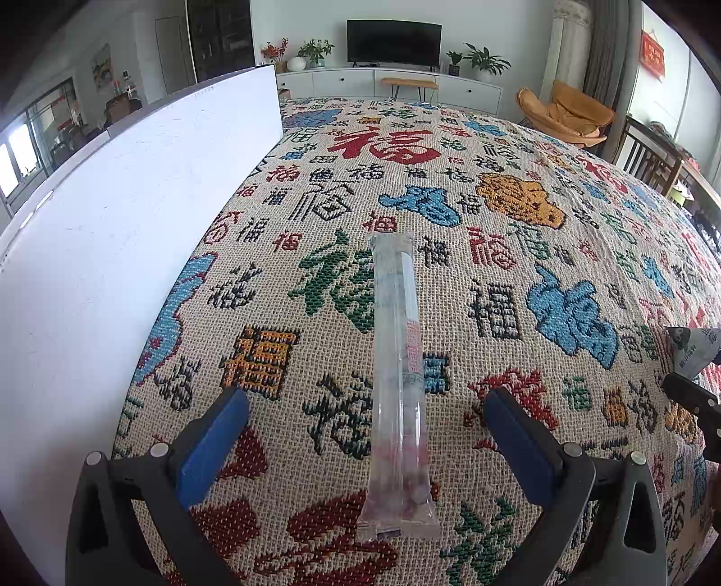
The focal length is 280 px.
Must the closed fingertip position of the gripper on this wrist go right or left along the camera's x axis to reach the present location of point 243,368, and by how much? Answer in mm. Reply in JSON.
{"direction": "left", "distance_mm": 56}

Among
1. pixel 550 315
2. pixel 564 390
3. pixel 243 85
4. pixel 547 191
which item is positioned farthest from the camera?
pixel 547 191

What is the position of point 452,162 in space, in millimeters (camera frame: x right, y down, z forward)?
(89, -150, 243)

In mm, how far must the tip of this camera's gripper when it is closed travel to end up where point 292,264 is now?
78

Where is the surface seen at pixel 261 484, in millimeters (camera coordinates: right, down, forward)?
(-41, 69, 88)

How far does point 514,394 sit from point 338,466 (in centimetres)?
8.3

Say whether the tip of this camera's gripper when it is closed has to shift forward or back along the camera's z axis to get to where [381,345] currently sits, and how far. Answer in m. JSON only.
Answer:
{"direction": "back", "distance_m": 0.020}

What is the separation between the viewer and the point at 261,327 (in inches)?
5.17

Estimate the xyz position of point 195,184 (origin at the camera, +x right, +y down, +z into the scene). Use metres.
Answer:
(-0.116, -0.087, 0.151)

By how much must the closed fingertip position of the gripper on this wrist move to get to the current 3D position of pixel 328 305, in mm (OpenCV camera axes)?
(-18, -37, 9)

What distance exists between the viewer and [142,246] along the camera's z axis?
112 mm

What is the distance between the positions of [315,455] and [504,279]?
13.9 centimetres

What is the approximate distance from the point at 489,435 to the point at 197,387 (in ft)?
0.437

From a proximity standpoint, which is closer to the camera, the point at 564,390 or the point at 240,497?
the point at 240,497

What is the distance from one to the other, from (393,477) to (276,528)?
0.167 feet

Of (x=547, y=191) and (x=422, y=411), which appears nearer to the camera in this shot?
(x=422, y=411)

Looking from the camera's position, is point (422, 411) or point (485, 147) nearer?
point (422, 411)

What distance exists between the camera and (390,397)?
10.0cm

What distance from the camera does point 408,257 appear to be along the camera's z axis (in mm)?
135

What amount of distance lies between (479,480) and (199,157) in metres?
0.244

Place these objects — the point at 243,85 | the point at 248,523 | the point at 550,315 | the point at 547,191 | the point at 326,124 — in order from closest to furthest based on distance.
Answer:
the point at 248,523 < the point at 550,315 < the point at 243,85 < the point at 547,191 < the point at 326,124

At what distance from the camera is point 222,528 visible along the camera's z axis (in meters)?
0.075

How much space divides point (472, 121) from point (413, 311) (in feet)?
1.386

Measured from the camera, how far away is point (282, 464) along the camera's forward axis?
94mm

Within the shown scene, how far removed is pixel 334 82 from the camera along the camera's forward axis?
1.958m

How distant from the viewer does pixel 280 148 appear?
265mm

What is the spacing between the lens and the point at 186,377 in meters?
0.114
